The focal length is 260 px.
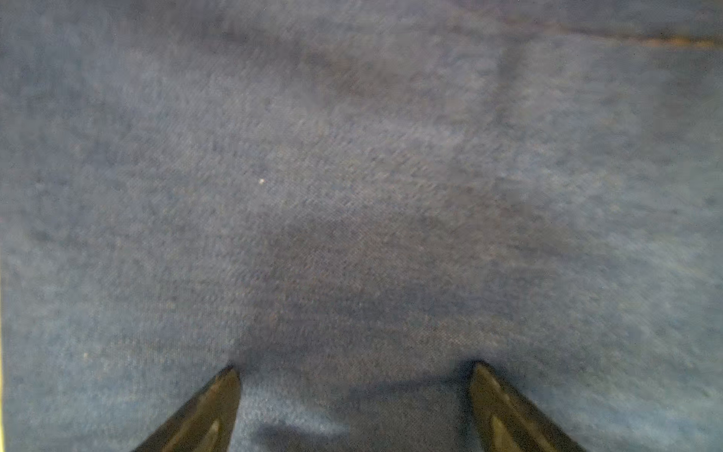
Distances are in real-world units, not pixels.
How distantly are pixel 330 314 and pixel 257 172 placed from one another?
0.056m

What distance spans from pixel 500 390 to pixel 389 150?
0.080 m

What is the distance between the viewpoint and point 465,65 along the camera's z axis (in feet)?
0.313

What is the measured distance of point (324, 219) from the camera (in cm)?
9.4

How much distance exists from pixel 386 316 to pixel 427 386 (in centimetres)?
3.0

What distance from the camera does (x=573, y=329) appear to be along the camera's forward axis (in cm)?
9.7

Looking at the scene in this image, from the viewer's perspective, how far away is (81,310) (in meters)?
0.088

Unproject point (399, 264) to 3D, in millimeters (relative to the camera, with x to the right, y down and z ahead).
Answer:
(14, 14, 98)

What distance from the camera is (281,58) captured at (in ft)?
0.290

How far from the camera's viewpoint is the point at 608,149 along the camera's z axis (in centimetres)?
9.4

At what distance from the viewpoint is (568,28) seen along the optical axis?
0.318ft

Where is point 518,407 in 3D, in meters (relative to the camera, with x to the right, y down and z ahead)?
(0.043, 0.047, 0.070)

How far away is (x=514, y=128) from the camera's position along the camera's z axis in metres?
0.096

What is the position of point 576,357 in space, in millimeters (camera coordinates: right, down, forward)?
(81, 46, 97)

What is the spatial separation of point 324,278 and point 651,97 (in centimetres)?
13.0

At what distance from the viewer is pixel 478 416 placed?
8.9 cm

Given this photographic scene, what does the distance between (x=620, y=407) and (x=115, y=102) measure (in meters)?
0.205

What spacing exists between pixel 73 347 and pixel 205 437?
0.212 ft
